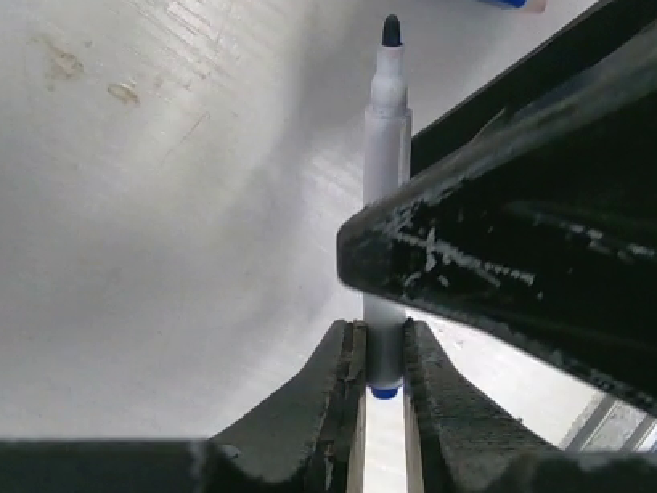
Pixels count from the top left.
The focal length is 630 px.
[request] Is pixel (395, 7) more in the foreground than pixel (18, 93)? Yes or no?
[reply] No.
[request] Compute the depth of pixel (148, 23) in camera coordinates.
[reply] About 5.3 inches.
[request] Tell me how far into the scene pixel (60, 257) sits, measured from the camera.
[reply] About 5.7 inches.
